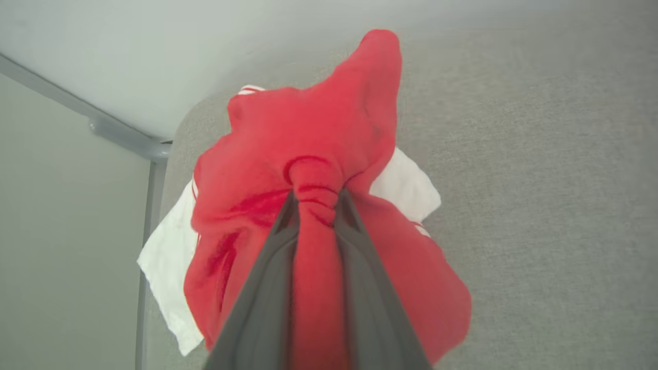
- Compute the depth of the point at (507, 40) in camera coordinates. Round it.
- Approximately 0.25 meters
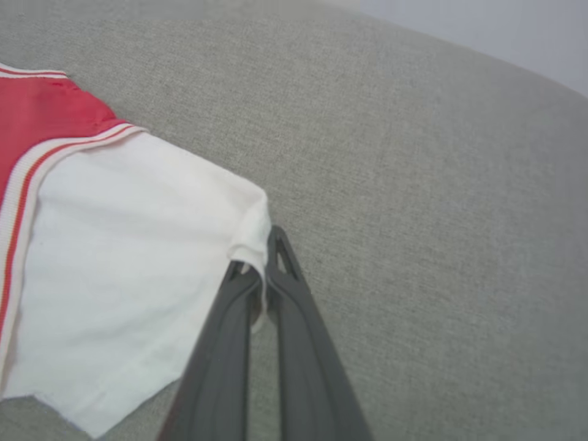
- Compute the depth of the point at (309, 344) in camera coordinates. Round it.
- Approximately 0.07 meters
